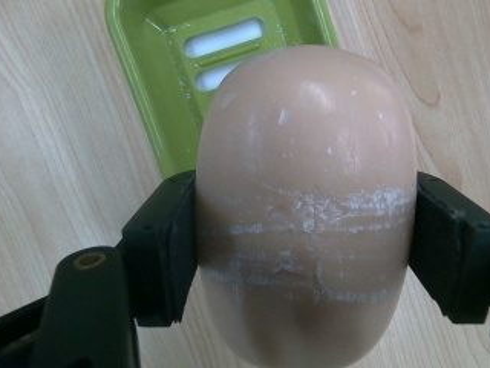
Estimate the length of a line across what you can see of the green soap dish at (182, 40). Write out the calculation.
Actual size ~ 9.3 cm
Edges: (132, 90), (329, 18)
Size in pixels = sqrt((329 - 132)**2 + (90 - 18)**2) = 210 px
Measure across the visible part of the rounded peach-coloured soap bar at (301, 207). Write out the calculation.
Actual size ~ 5.5 cm
Edges: (196, 207), (414, 207)
Size in pixels = 414 - 196 = 218 px
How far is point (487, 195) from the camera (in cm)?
19.6
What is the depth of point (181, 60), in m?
0.17
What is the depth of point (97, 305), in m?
0.06
